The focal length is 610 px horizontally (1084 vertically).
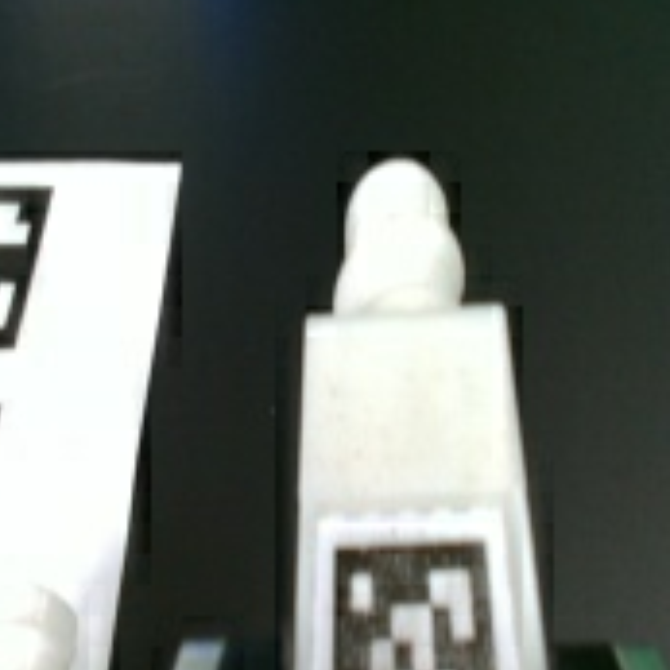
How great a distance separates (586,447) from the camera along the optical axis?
0.670ft

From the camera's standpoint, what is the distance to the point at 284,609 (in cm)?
18.6

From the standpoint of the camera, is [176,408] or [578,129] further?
[578,129]

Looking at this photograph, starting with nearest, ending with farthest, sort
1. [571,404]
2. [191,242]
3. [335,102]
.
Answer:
[571,404] < [191,242] < [335,102]

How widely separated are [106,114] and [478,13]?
0.575 feet

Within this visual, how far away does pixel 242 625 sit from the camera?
0.185 m

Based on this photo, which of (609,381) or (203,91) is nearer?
(609,381)

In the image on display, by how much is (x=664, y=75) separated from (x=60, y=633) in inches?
10.93

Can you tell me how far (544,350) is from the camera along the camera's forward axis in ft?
0.720

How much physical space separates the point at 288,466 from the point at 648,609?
0.382 ft

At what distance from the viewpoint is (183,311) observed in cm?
23.1

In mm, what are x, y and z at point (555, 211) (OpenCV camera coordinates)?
(91, -29, 248)

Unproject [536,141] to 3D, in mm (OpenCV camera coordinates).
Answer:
(88, -48, 264)

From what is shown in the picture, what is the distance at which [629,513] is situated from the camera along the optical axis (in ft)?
0.638

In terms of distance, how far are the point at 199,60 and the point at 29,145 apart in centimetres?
7.4

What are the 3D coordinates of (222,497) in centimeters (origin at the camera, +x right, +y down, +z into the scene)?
(-3.6, 3.0, 20.1)

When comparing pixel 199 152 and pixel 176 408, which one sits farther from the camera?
pixel 199 152

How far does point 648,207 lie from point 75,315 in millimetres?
226

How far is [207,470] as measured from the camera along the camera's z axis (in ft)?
0.672

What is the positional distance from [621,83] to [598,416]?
11.5 centimetres

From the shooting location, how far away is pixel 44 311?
23.2 centimetres

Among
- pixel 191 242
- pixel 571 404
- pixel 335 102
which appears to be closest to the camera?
pixel 571 404

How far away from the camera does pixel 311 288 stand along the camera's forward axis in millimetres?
233
